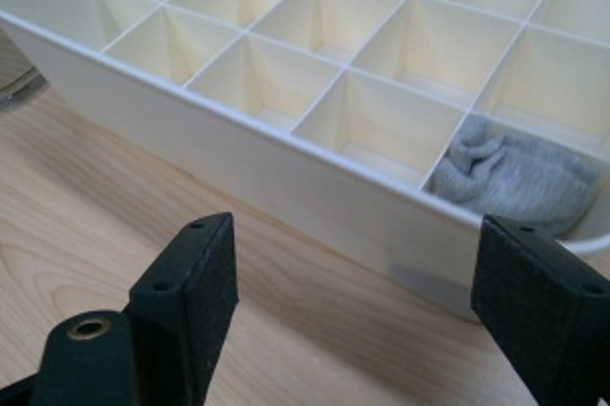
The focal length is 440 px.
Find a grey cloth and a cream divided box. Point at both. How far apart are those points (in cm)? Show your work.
Grey cloth: pixel (516, 176), depth ≈ 16.0 cm
Cream divided box: pixel (301, 91), depth ≈ 22.2 cm
Difference across the image ≈ 9.6 cm
Depth difference = 22.2 − 16.0 = 6.2 cm
Total distance = √(difference across the image² + depth difference²) = √(9.6² + 6.2²) = 11.4 cm
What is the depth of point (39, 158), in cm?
25.0
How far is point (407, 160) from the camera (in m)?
0.217
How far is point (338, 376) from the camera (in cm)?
17.4
